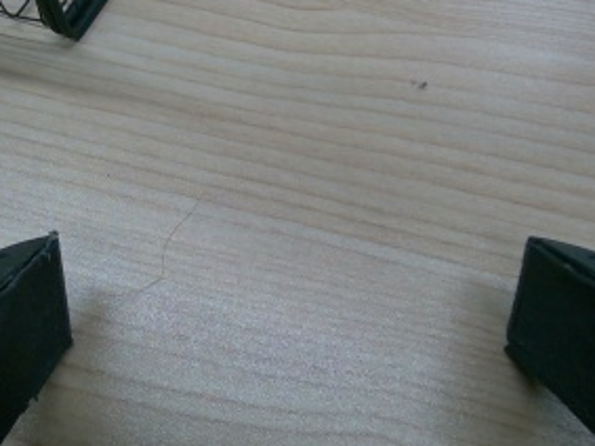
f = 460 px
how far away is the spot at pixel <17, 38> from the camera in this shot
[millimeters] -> 127 mm
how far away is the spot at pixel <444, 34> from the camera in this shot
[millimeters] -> 140 mm
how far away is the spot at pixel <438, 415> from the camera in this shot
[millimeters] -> 92 mm
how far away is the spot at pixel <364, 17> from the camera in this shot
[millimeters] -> 141 mm
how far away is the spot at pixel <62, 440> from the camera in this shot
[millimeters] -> 82 mm
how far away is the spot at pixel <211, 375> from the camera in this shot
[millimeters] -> 90 mm
